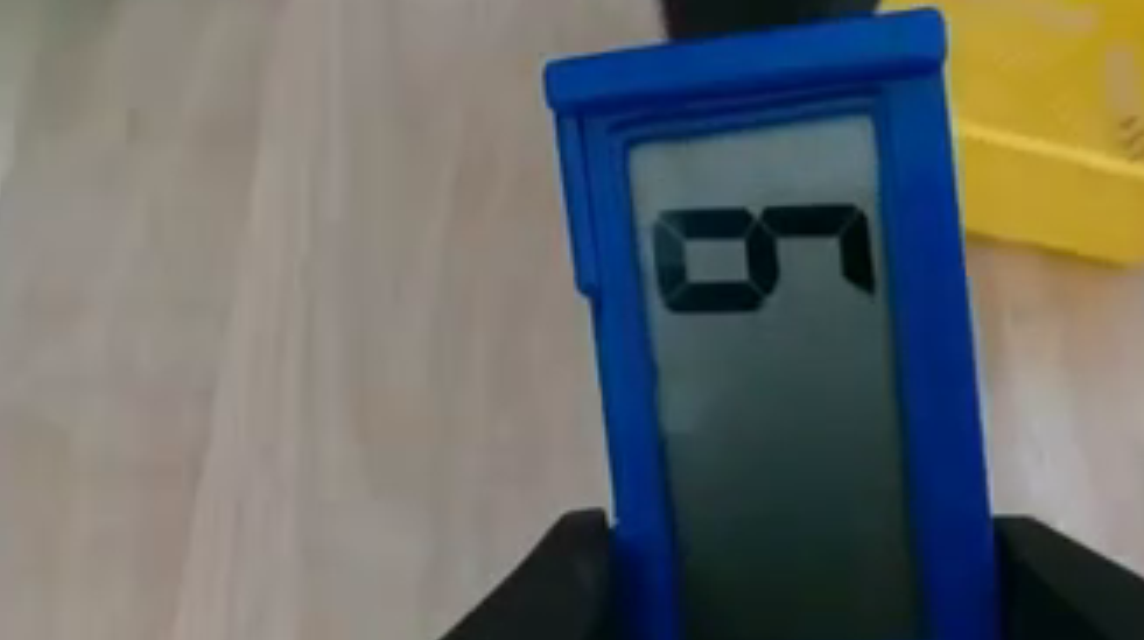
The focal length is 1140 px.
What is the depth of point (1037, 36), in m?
0.398
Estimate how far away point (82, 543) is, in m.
0.213
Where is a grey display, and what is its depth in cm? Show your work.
Position in the image: (774, 365)
Edge pixels: (659, 400), (892, 377)
Span in the image = sqrt((892 - 659)**2 + (400 - 377)**2) = 234 px
Physical span ~ 2.1 cm
Depth = focal length * physical span / span in the image = 1140 * 2.1 / 234 = 10.2 cm
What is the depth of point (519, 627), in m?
0.081
